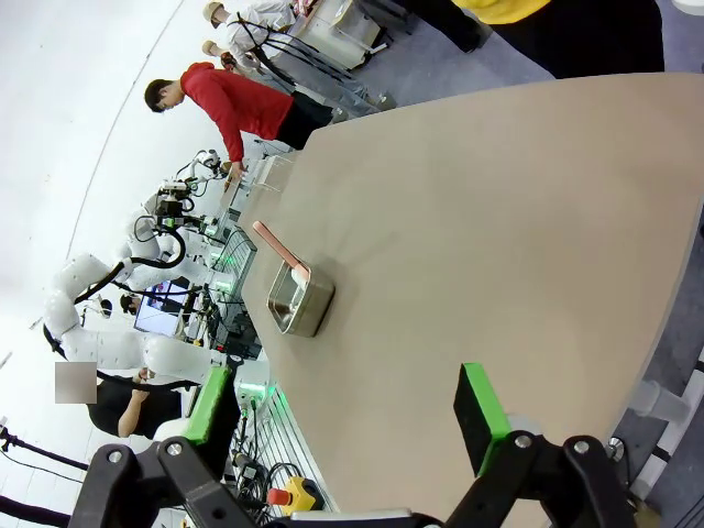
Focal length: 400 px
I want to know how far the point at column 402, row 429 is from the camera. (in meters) about 0.430 meters
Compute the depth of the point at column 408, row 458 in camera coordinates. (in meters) about 0.402 meters
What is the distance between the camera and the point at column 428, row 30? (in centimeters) about 298.6 centimeters
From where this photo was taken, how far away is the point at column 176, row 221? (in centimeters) about 109.5 centimeters
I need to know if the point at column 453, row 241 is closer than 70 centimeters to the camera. yes
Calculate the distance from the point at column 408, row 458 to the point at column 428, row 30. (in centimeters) about 350.1 centimeters
